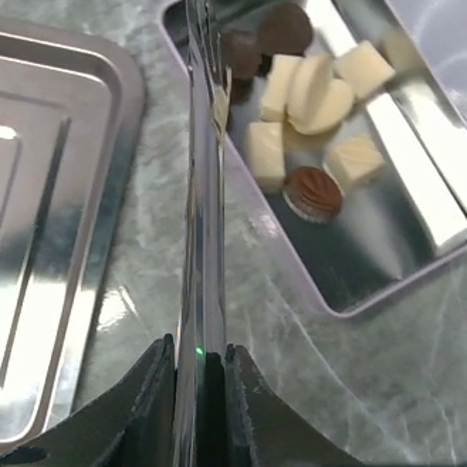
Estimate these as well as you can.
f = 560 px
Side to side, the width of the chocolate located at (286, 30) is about 3.0 cm.
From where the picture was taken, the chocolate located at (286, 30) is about 31.9 cm away.
